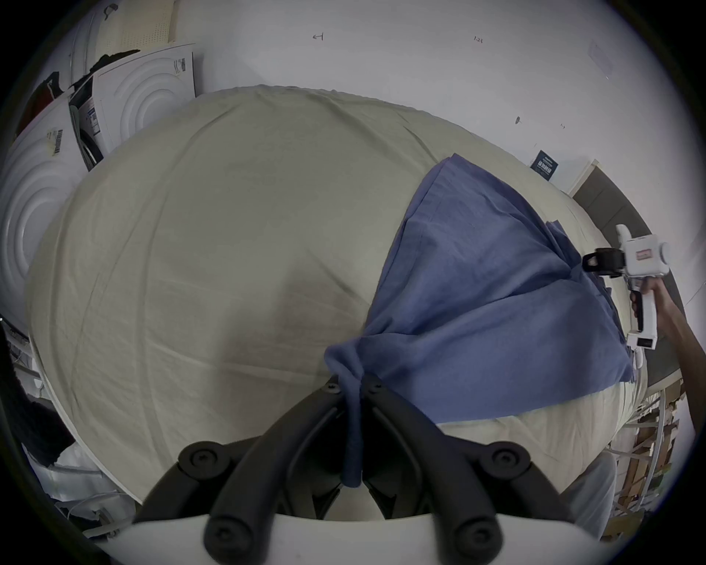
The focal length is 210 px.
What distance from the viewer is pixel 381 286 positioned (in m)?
0.155

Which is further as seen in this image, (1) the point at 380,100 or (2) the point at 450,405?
(1) the point at 380,100

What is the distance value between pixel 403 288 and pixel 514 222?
0.254m

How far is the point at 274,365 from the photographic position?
114mm

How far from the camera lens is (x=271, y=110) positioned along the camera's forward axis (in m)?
0.337

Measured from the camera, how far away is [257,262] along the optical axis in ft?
0.479

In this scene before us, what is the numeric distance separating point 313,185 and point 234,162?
12.1cm

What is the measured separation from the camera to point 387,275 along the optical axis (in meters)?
0.161

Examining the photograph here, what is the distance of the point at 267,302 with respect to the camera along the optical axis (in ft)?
0.435

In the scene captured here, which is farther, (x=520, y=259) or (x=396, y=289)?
(x=520, y=259)

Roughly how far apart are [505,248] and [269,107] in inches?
21.64

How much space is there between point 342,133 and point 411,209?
20.5cm

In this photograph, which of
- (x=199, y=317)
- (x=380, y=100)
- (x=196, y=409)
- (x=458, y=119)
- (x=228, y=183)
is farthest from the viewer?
(x=458, y=119)

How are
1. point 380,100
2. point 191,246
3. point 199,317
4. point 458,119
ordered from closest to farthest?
1. point 199,317
2. point 191,246
3. point 380,100
4. point 458,119

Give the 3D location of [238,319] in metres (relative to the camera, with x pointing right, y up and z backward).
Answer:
(-0.075, -0.024, -0.123)

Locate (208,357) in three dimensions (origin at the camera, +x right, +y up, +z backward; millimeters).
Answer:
(-91, -47, -106)

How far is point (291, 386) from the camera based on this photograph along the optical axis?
4.31 inches

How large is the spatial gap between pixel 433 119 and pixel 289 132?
619mm

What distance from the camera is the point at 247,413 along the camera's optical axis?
9.6cm

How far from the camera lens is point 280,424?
0.061m

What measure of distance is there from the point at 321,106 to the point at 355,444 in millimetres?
601

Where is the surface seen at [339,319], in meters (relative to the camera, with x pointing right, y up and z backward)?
(-0.009, -0.024, -0.136)

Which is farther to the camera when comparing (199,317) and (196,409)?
(199,317)
